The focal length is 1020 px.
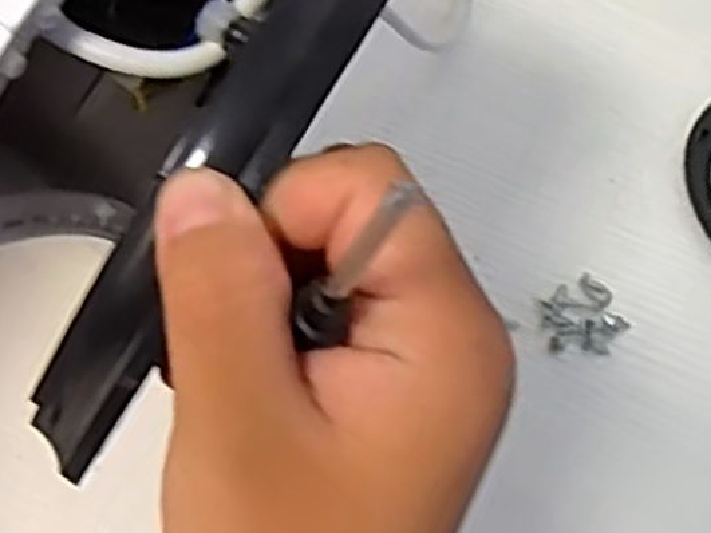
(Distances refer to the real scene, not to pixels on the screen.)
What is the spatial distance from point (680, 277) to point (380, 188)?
29.3cm

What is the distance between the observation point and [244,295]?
0.17 meters

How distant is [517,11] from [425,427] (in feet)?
1.31

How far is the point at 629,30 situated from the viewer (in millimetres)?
548

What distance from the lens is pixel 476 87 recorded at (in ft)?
1.62

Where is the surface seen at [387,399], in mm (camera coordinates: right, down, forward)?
(5, 22, 178)

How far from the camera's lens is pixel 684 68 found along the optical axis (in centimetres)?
52.6

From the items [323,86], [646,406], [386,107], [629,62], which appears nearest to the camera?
[323,86]

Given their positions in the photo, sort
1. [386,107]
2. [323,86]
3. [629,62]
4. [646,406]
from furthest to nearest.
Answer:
[629,62] > [386,107] > [646,406] > [323,86]

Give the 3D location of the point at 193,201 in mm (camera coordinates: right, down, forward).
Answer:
(-29, -11, 179)

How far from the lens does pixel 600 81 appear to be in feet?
1.67

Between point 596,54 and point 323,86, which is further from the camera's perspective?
point 596,54

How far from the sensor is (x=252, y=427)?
0.17 m

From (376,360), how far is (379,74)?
317mm

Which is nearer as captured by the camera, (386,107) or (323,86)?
(323,86)

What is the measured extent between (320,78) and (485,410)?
6.6 centimetres

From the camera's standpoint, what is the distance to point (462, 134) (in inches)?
18.69

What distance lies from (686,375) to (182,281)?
0.30 m

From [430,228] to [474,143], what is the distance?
0.971ft

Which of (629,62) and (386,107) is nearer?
(386,107)

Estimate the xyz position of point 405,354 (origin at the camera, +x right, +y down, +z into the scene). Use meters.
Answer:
(0.008, 0.015, 0.179)

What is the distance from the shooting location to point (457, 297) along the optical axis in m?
0.18

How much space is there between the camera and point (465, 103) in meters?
0.48
